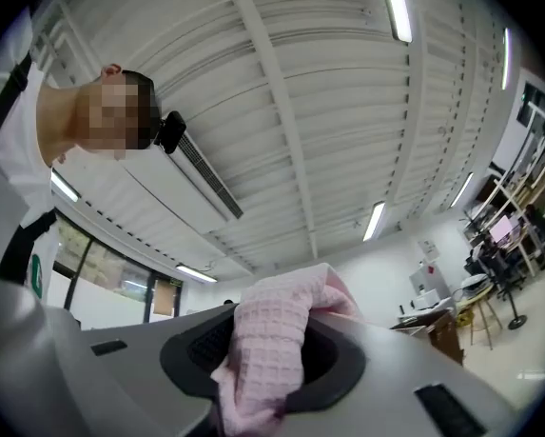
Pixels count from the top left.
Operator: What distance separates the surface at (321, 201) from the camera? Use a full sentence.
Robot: From where the picture was taken, the surface at (321, 201) is about 7.8 ft away.
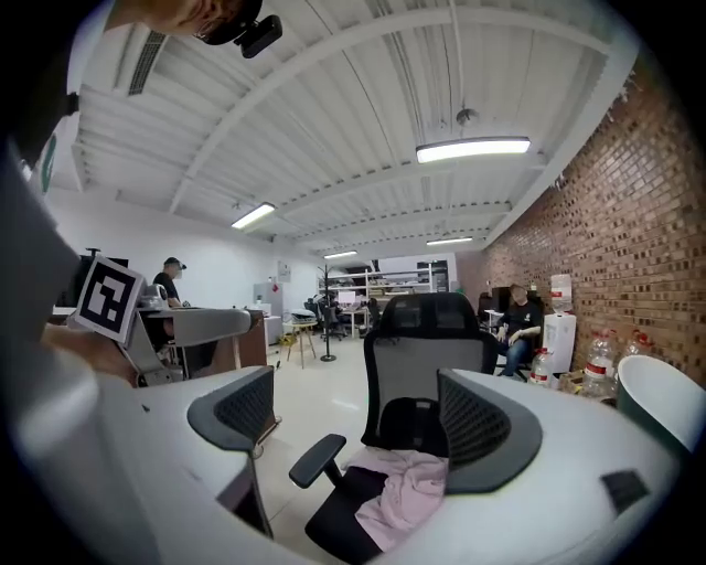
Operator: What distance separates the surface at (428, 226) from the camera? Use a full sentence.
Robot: From where the picture was taken, the surface at (428, 226) is about 13.2 ft away.
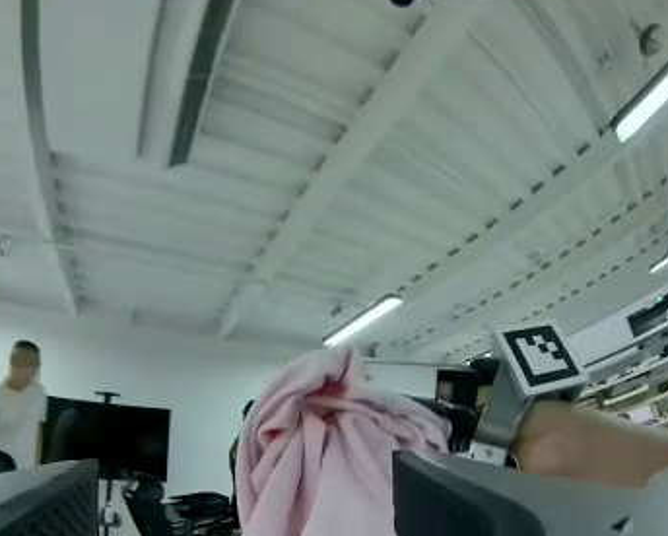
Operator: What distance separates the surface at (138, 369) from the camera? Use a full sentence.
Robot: From where the picture was taken, the surface at (138, 369) is about 8.9 ft away.
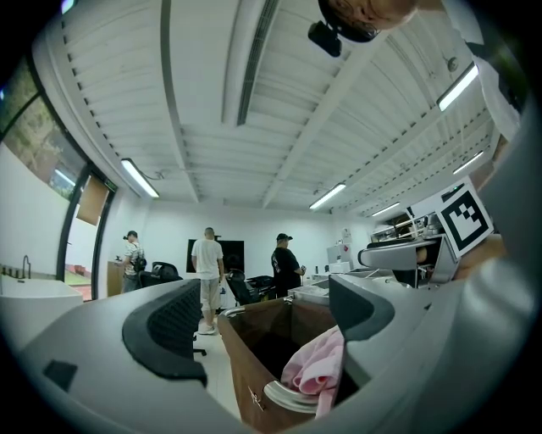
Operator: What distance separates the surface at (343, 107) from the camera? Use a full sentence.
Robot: From where the picture was taken, the surface at (343, 107) is about 4.2 ft away.
